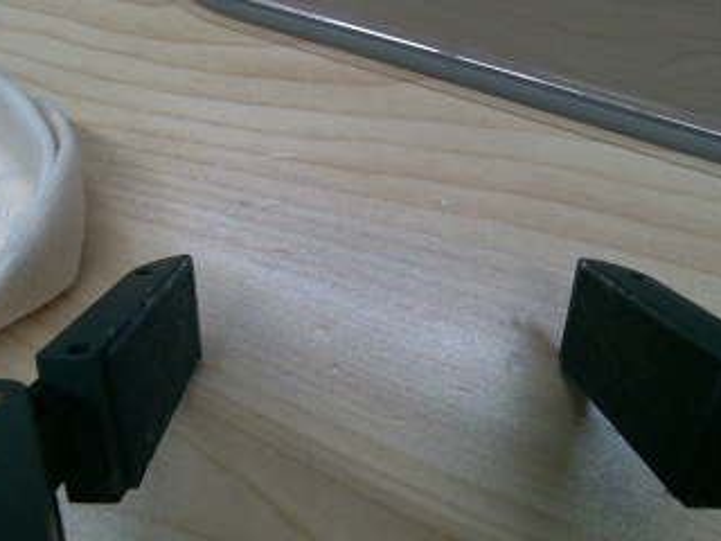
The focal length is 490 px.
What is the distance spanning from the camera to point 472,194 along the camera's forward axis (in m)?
0.122

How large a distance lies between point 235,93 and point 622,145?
0.106m

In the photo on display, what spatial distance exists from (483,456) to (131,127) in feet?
0.386

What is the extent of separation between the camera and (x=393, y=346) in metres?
0.103

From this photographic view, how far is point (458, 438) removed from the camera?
0.313 ft

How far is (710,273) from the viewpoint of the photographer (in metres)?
0.114

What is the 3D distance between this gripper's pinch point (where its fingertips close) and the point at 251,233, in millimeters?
34

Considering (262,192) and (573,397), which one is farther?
(262,192)

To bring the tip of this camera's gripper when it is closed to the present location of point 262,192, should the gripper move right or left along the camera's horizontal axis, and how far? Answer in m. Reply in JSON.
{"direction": "left", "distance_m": 0.029}

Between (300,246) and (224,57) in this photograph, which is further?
(224,57)

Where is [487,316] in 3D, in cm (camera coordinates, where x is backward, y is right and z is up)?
(-10.7, 2.7, -1.0)

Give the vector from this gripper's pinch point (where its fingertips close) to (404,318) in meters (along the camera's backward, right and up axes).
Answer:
(0.006, 0.005, -0.004)

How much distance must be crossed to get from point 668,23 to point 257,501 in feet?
0.573

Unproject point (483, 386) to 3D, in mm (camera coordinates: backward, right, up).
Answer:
(-100, 25, -23)

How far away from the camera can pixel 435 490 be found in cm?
9.1

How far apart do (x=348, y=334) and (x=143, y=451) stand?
4.7 centimetres

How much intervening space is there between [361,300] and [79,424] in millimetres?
61

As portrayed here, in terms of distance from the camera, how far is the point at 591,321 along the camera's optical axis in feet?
0.276

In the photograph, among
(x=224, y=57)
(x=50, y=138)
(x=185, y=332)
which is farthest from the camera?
(x=224, y=57)

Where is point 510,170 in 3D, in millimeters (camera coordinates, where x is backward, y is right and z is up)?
(-126, 38, 26)

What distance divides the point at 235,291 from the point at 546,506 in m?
0.075

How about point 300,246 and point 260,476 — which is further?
point 300,246

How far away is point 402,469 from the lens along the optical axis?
0.092m

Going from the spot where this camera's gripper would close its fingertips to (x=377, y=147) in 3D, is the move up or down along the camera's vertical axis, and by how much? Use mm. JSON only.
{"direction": "up", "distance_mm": 38}

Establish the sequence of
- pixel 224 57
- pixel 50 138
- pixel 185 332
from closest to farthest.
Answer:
1. pixel 185 332
2. pixel 50 138
3. pixel 224 57

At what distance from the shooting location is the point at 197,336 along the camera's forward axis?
0.095 meters

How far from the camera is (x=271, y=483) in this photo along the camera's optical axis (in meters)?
0.090
